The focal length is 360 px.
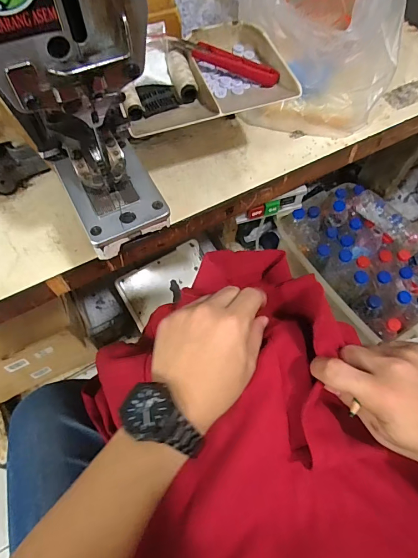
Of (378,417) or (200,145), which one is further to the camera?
(200,145)

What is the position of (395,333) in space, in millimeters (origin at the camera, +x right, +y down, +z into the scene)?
(445, 130, 857)

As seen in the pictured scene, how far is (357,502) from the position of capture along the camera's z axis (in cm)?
32.8

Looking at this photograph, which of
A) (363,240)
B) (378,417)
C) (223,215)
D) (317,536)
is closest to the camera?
(378,417)

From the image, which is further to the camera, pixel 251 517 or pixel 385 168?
pixel 385 168

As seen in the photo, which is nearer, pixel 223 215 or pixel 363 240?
pixel 223 215

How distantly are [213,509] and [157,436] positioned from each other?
12.9 centimetres

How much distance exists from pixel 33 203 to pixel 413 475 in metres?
0.48

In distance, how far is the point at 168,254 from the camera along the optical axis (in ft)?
3.37

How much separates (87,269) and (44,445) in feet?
0.73

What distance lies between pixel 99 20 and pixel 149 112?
185mm

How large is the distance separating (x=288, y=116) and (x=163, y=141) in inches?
5.76

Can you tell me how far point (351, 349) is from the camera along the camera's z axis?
323 millimetres

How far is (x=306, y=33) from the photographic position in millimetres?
356

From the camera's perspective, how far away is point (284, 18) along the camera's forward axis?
0.35 metres

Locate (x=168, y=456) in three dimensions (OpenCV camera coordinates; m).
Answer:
(-0.029, 0.129, 0.262)

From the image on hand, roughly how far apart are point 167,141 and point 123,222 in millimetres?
221

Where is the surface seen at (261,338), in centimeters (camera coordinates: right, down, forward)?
(5.0, 5.6, 33.7)

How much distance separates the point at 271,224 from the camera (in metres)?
1.15

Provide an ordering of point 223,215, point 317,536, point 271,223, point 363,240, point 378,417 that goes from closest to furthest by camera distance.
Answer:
point 378,417 < point 317,536 < point 223,215 < point 363,240 < point 271,223

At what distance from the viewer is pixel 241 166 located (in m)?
0.41

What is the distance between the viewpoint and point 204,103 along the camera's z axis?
1.098 feet

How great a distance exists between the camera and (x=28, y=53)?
0.483 feet
